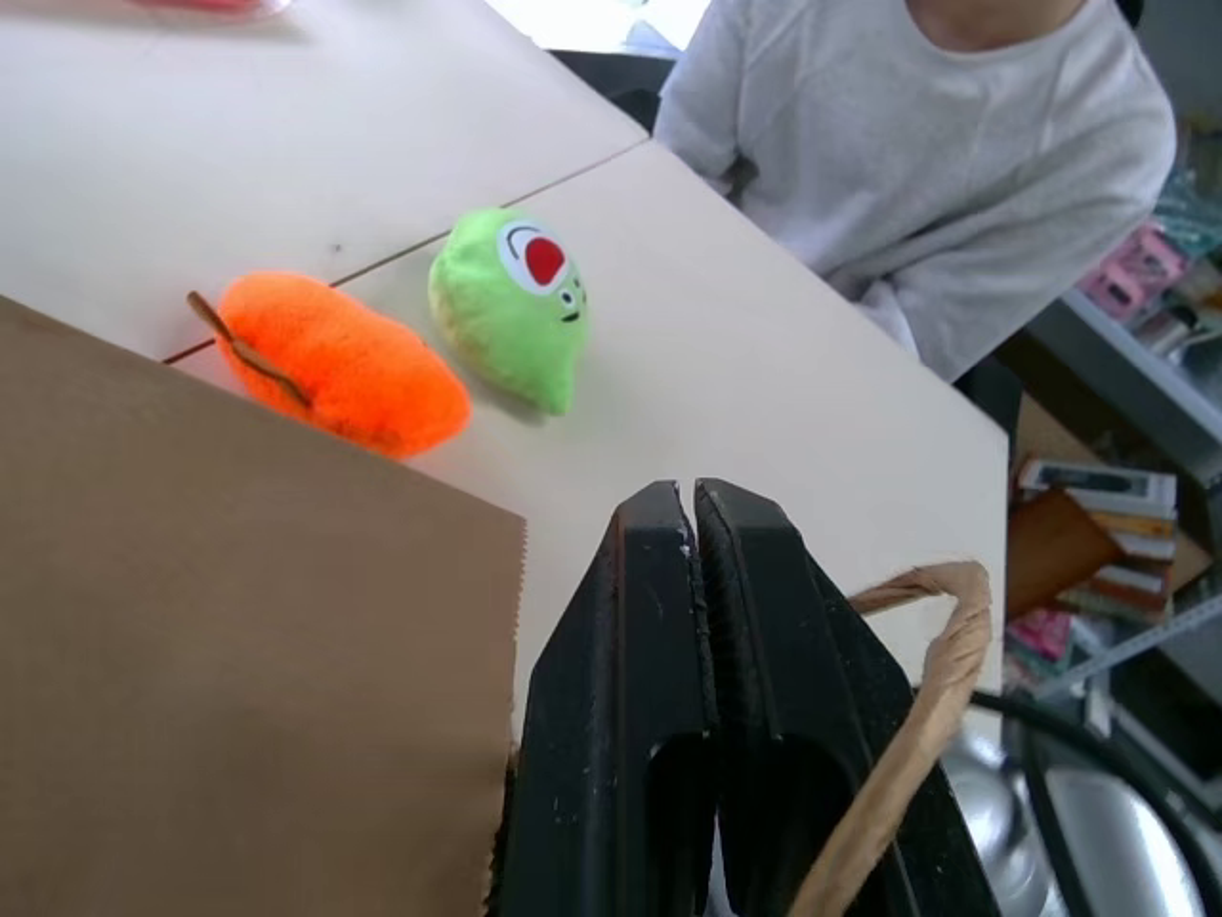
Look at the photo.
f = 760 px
<question>Ignore everything else; how wide is the green toy near (506, 291)?</question>
<answer>7.2 cm</answer>
